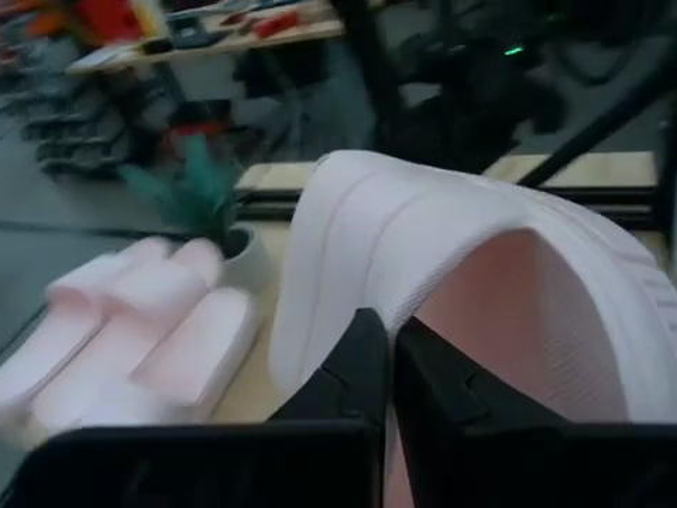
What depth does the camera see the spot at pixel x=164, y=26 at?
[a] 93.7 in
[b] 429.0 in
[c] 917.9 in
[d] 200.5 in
[a]
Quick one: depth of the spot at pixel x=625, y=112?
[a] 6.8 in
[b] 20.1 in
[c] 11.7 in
[b]
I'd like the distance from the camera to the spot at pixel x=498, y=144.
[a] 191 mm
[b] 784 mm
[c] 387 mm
[c]
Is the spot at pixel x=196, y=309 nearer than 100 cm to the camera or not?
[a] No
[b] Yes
[b]
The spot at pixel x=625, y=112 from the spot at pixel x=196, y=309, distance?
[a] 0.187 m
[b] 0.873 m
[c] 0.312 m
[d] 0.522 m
[d]
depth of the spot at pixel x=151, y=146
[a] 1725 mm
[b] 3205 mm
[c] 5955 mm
[b]
